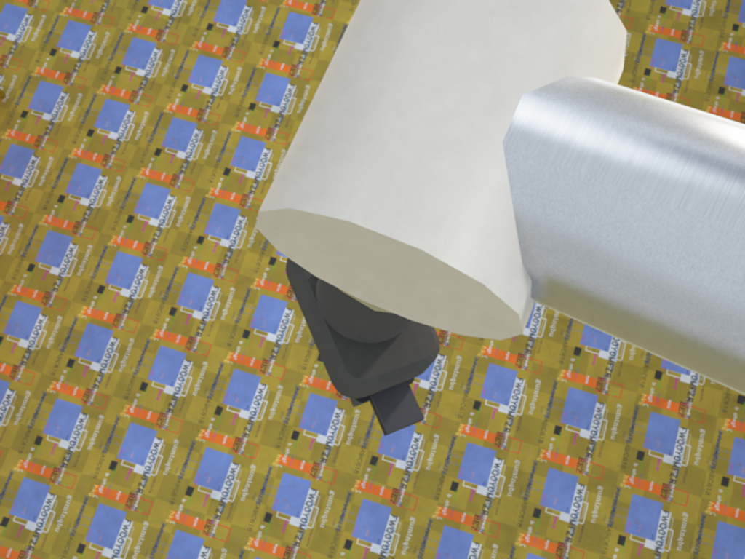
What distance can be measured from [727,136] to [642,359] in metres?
1.34

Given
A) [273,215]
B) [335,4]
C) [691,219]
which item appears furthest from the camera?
[335,4]

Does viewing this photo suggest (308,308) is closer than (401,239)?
No

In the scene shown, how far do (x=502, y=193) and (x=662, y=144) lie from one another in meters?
0.05

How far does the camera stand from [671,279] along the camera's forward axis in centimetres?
21.3

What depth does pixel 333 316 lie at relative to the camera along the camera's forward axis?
1.242ft

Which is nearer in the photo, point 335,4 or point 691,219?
point 691,219

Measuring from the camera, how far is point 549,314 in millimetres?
1508

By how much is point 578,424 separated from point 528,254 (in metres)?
1.29

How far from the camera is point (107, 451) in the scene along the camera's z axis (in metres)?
1.47

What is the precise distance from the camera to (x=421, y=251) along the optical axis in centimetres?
21.9

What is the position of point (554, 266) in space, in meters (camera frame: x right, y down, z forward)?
(0.054, -0.004, 0.231)

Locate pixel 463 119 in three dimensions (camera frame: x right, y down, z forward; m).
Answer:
(0.026, -0.047, 0.227)

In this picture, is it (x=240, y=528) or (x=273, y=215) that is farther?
(x=240, y=528)

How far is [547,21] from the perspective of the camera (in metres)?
0.24

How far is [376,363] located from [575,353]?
45.88 inches

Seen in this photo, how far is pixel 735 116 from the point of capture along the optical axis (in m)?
1.60

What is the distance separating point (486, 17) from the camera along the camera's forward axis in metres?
0.24

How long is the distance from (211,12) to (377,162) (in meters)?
1.63

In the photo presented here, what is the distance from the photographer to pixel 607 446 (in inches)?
56.64

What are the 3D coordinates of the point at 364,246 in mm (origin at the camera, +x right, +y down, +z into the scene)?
(-3, -10, 238)

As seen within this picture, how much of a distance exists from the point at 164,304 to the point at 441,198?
139.2 cm

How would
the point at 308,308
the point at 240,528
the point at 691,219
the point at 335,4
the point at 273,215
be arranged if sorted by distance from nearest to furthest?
the point at 691,219 < the point at 273,215 < the point at 308,308 < the point at 240,528 < the point at 335,4
